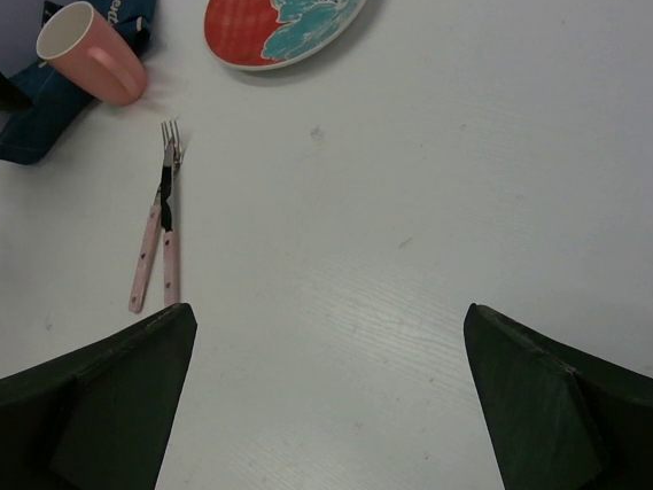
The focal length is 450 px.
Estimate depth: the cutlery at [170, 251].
approx. 45.2 cm
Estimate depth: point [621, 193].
approx. 32.6 cm
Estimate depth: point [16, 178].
approx. 60.8 cm
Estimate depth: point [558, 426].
approx. 8.6 cm
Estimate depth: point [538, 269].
approx. 32.6 cm
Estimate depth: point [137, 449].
approx. 10.7 cm
